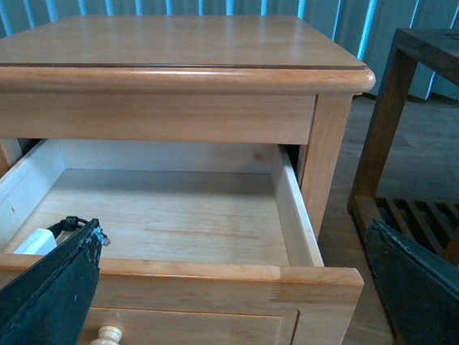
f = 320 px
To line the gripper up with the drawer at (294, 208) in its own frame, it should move 3.5 inches right and 5.7 inches down.
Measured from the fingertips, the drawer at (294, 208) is 9.9 inches away.
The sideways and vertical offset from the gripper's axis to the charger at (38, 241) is 7.0 inches left and 6.9 inches down.
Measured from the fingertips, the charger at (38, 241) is 11.8 inches away.
